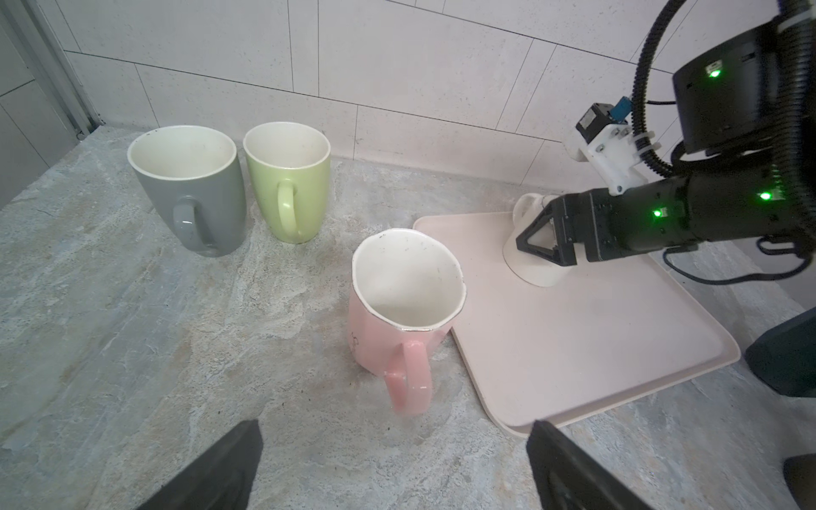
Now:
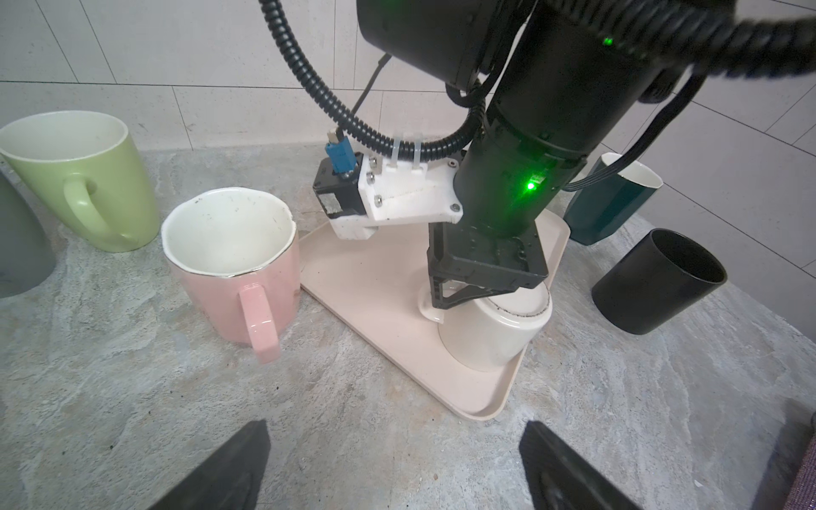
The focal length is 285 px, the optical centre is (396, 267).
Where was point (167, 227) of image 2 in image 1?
[356, 256]
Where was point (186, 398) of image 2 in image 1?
[313, 404]
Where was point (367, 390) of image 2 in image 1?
[474, 472]
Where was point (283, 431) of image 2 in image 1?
[386, 479]
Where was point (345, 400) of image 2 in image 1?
[450, 473]
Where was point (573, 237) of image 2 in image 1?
[758, 377]
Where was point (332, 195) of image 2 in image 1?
moved
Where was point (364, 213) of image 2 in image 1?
moved
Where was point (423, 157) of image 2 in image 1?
moved
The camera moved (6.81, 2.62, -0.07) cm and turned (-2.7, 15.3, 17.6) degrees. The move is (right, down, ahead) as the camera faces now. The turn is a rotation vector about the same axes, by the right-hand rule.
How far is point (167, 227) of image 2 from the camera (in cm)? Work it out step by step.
In image 1: (356, 256)
Lens distortion: small
With the camera's turn undone = (356, 256) rotated by (2.7, -15.3, -17.6) degrees = (271, 267)
Shift in x = 271 − 167 = 104 px
Pixels from centre = 271 − 396 = -125 px
Depth = (focal length × move right − pixels from centre × move ahead) / shift = (285 × 6.81 − (-125) × (-0.07)) / 104 = (1940.85 − 8.75) / 104 = 1932.1 / 104 = 18.6 cm
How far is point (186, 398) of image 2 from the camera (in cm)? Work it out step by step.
In image 1: (313, 404)
Lens distortion: small, but non-square pixels can throw off triangulation
Depth ≈ 22.4 cm
